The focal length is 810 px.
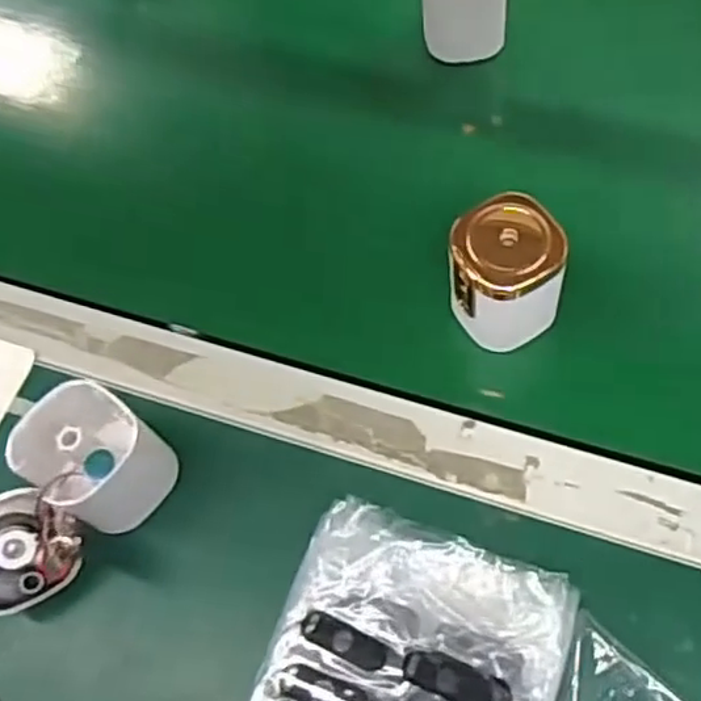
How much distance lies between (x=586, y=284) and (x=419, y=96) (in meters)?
0.21

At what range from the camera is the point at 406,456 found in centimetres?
43.1

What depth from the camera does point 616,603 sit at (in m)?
0.39

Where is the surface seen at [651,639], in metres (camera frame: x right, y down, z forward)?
(0.146, 0.140, 0.382)

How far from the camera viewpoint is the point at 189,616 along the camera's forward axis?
488mm

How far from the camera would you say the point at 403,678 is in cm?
35.3

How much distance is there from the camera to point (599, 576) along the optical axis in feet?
1.30

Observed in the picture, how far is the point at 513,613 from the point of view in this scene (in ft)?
1.21

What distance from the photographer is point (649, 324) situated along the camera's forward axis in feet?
2.14

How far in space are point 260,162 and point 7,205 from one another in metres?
0.51

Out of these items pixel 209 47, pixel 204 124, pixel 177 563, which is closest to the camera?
pixel 177 563

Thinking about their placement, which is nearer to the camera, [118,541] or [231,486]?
[118,541]

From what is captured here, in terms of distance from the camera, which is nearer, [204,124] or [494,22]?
[494,22]

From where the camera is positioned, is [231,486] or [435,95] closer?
[231,486]

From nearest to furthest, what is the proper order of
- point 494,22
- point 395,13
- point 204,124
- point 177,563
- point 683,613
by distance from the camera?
1. point 683,613
2. point 177,563
3. point 494,22
4. point 395,13
5. point 204,124

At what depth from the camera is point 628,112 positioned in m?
0.62

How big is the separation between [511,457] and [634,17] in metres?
0.38

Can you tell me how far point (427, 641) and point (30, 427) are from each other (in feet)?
0.69

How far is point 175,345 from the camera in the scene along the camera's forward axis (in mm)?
475

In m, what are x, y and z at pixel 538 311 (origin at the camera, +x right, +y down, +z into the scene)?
(0.108, -0.022, 0.452)

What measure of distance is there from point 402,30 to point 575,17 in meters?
0.13

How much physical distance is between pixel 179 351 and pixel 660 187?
0.40 m

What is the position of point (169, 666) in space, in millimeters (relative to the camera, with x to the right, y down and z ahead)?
(-100, 177, 472)
